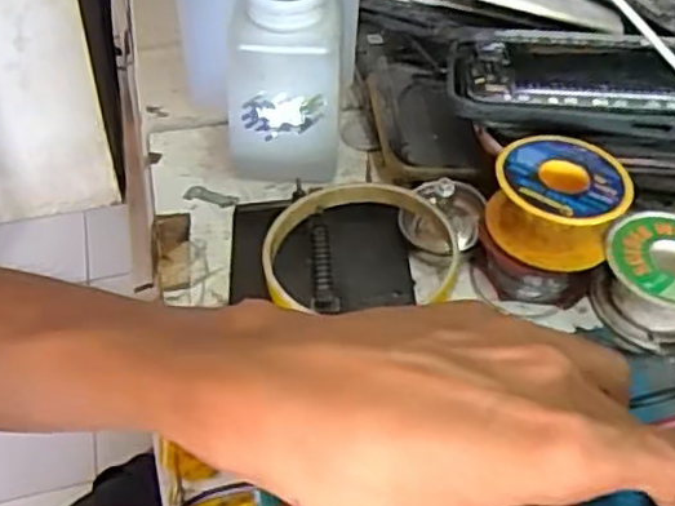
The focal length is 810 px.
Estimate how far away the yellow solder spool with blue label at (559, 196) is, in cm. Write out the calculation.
Opposite edges: (486, 203), (632, 203)
True span ≈ 6.2 cm
Span in pixels = 632 - 486 = 146 px
Depth = focal length × true span / span in pixels = 810 × 6.2 / 146 = 34.4 cm
